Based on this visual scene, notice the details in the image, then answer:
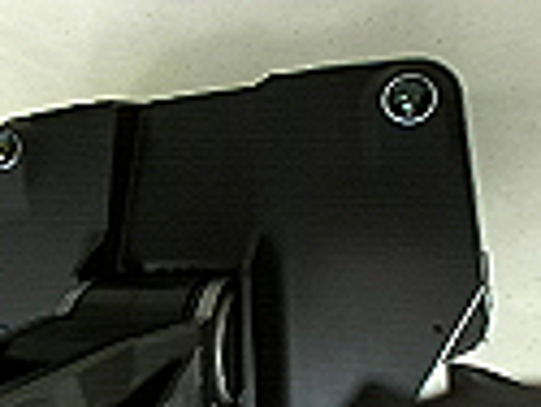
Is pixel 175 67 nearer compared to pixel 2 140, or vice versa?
pixel 2 140

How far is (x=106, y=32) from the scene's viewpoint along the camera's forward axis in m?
0.856

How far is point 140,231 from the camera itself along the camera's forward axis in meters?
0.498

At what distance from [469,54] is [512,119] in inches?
5.31

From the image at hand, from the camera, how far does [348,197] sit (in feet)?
1.325

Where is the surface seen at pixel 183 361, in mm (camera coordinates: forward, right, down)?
(297, -66, 121)

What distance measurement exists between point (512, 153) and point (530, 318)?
256 millimetres

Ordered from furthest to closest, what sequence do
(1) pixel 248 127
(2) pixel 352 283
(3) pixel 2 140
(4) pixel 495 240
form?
(4) pixel 495 240 → (3) pixel 2 140 → (1) pixel 248 127 → (2) pixel 352 283

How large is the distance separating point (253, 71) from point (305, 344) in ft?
1.833

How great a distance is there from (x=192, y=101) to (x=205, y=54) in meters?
0.318

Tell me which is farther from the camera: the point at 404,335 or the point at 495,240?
the point at 495,240

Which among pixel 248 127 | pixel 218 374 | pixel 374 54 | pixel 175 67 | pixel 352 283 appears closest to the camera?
pixel 218 374

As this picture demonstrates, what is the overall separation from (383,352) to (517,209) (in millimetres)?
394

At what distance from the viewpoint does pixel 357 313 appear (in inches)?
15.14

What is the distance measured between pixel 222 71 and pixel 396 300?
0.582 meters

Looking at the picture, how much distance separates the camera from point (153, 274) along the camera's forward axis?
0.392m

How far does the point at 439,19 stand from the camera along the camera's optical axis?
2.293 feet

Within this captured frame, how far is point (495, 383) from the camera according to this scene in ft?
0.474

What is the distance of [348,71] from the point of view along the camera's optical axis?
421 millimetres

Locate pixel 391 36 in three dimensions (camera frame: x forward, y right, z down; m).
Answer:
(0.713, 0.219, -0.303)

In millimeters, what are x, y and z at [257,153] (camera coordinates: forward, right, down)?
(435, -15, -56)

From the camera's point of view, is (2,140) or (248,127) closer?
(248,127)

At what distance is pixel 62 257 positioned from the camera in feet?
1.608
